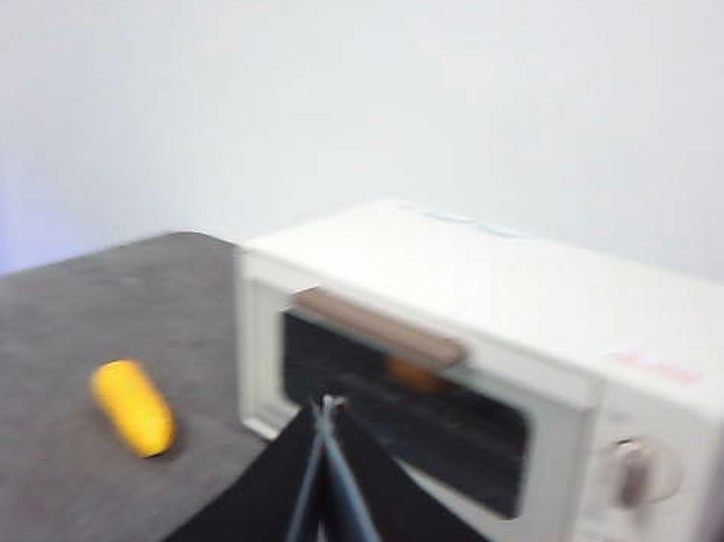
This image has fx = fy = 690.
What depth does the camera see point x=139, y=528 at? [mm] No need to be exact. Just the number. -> 526
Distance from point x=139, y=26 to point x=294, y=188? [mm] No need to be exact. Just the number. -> 374
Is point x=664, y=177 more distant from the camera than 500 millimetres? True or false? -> true
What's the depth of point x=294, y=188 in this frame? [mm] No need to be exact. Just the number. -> 1028
